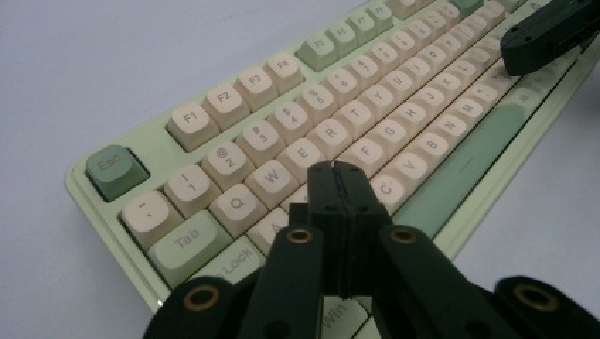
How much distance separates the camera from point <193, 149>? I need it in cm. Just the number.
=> 14.2
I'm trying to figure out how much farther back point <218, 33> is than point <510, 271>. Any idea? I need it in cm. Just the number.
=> 8.8
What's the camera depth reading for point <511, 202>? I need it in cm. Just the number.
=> 17.1
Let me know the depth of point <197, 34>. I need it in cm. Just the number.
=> 23.4
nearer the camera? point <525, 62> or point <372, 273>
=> point <372, 273>
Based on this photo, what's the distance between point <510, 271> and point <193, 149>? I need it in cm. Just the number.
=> 16.4
